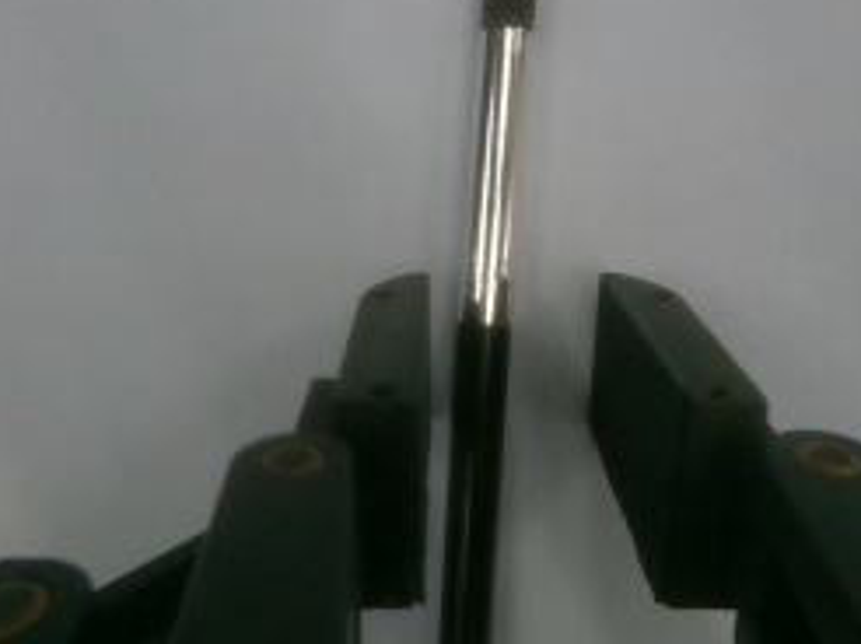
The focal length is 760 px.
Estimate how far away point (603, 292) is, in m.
0.104
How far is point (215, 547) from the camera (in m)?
0.055
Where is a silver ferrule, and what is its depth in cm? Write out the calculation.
Pixel: (488, 274)
Edge pixels: (484, 323), (508, 30)
Apparent span = sqrt((508 - 484)**2 + (323 - 30)**2) = 294 px
Physical span ~ 4.1 cm
Distance = focal length * physical span / apparent span = 760 * 4.1 / 294 = 10.6 cm
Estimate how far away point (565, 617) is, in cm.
11.0
